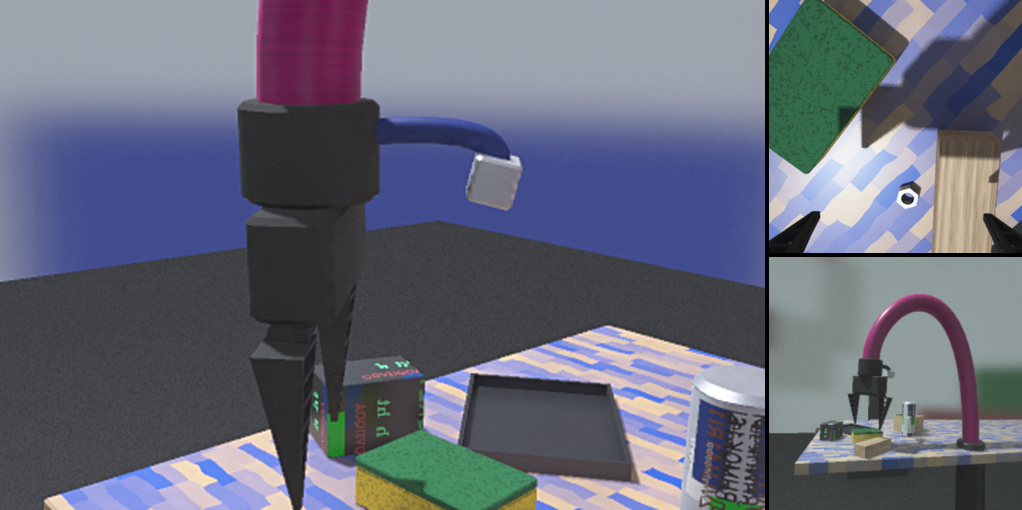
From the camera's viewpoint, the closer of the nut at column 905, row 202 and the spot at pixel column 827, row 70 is the spot at pixel column 827, row 70.
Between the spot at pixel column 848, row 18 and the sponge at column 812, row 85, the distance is 61 mm.
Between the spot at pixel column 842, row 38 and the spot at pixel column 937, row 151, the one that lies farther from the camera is the spot at pixel column 937, row 151.
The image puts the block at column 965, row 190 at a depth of 199 mm.
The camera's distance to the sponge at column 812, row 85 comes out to 189 mm.
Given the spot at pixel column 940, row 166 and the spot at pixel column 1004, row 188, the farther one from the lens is the spot at pixel column 1004, row 188.
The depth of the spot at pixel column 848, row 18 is 210 mm.
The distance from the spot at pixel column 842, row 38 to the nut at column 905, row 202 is 137 mm.
